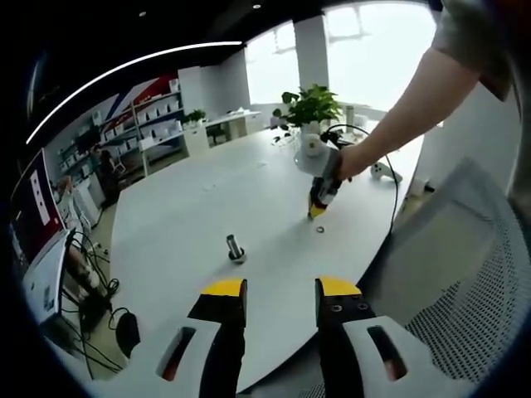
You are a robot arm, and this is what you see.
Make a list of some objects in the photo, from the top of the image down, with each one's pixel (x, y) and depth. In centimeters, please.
1. green potted plant: [308, 109]; 90.2 cm
2. metal cylinder: [349, 110]; 106.8 cm
3. green potted plant: [197, 116]; 278.0 cm
4. white game controller: [379, 169]; 56.8 cm
5. metal cylinder: [236, 251]; 33.1 cm

